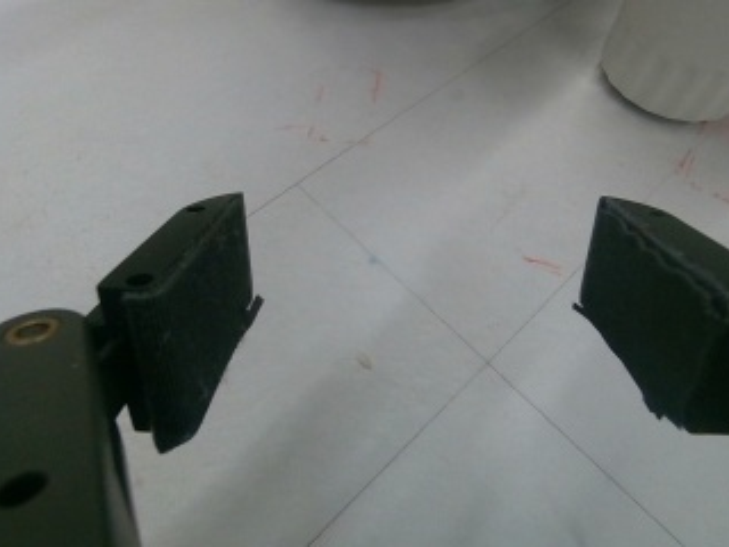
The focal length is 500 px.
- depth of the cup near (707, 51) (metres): 0.166
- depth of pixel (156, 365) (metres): 0.076
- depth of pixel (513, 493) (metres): 0.131
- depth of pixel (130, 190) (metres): 0.180
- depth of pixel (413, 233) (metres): 0.172
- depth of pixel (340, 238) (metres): 0.170
